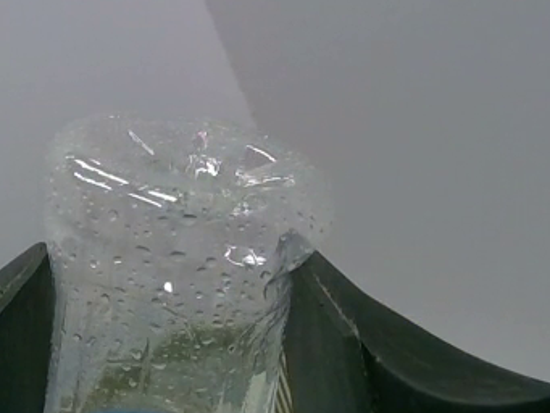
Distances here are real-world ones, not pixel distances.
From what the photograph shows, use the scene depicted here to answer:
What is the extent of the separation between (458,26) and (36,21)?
1.022ft

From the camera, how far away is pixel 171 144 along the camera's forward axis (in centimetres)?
14.8

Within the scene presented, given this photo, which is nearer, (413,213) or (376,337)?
(376,337)

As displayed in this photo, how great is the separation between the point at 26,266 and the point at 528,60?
371 millimetres

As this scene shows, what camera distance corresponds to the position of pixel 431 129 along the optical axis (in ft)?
1.576

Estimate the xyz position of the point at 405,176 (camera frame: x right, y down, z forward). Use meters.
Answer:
(0.100, -0.024, 0.511)

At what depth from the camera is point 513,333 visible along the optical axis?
0.544 m

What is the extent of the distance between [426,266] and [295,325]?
43.9cm

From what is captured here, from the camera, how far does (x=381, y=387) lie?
0.073 meters

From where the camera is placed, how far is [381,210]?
0.538 meters

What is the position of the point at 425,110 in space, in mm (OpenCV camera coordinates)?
(107, -70, 475)

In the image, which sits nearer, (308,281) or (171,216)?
(308,281)

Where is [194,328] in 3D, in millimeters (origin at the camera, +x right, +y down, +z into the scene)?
(-19, 28, 148)

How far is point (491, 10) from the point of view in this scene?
16.12 inches

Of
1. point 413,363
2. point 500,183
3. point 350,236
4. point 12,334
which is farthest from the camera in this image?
point 350,236

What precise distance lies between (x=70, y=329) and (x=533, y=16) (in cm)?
35.0

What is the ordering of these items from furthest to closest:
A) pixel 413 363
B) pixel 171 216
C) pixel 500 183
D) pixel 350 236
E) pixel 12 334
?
1. pixel 350 236
2. pixel 500 183
3. pixel 171 216
4. pixel 12 334
5. pixel 413 363

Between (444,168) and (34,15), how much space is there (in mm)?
336

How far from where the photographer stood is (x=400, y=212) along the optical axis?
0.531 m

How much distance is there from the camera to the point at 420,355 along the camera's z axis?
8.5cm

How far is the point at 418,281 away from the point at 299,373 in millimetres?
451

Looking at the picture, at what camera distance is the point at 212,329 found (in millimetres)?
149

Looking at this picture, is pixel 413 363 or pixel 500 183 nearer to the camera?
pixel 413 363
